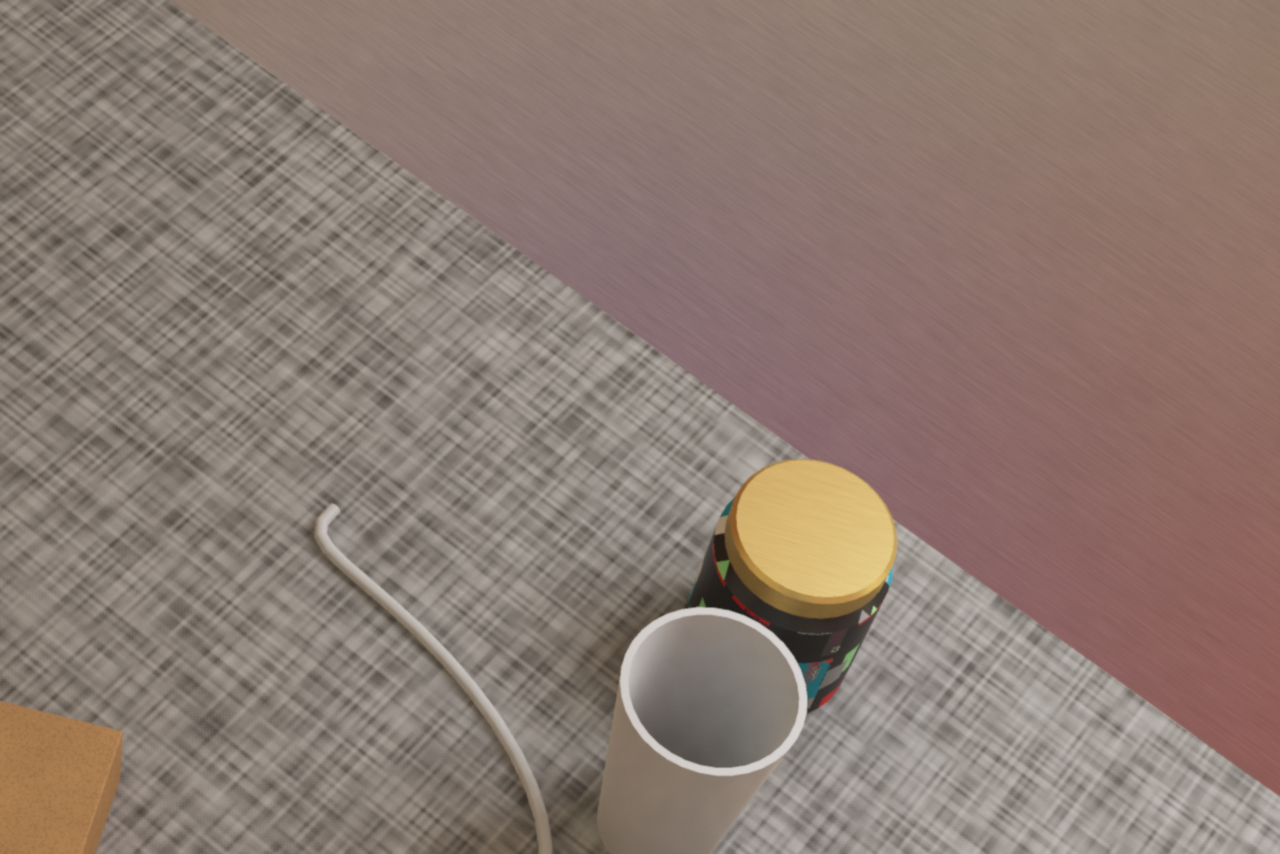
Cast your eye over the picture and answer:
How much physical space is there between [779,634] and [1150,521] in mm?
1316

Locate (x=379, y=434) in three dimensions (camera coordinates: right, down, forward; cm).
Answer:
(-11.3, 0.3, 117.6)

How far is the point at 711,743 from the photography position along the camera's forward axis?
108.0cm

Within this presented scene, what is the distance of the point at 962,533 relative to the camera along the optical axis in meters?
2.285

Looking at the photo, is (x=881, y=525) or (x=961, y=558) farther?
(x=961, y=558)

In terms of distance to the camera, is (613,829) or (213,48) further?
(213,48)

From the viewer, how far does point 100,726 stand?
1027 mm

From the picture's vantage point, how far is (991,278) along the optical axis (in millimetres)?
2452

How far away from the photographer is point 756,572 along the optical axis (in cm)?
105.6

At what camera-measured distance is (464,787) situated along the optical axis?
42.80 inches

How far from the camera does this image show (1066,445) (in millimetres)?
2359

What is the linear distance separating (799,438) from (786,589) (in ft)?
4.135

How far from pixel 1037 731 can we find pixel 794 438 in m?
1.163

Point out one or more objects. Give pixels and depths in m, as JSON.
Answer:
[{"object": "jar", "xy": [803, 564], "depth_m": 1.061}]

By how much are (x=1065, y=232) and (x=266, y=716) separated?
1.542 m

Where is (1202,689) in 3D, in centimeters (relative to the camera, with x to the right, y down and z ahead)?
(46.5, 21.7, 224.0)

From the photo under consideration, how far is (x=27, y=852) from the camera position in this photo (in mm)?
993

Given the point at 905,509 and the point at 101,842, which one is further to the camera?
the point at 905,509
